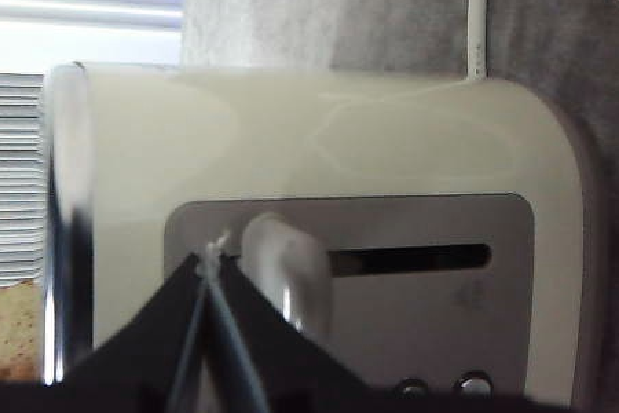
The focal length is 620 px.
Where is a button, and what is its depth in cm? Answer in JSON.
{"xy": [475, 383], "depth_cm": 19.7}
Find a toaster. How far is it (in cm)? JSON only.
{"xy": [447, 193], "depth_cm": 19.4}
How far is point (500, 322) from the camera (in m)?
0.20
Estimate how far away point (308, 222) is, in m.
0.18
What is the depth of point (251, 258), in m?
0.16
